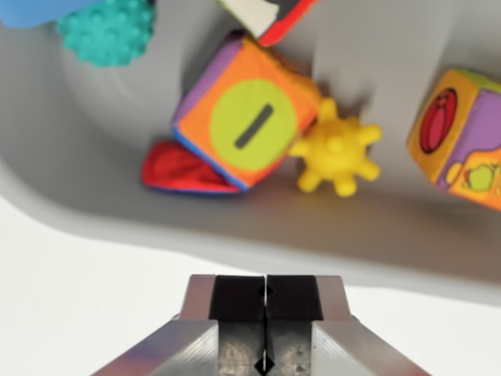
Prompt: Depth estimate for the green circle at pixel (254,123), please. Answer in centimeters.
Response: Estimated at 35.4 cm.

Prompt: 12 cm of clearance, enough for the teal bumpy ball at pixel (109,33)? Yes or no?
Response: Yes

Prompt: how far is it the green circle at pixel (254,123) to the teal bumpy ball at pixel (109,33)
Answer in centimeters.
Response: The distance is about 11.4 cm.

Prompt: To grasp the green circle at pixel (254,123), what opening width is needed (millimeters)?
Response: Around 57 mm across.

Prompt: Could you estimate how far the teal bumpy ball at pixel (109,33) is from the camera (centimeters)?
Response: Roughly 34.6 cm from the viewpoint.

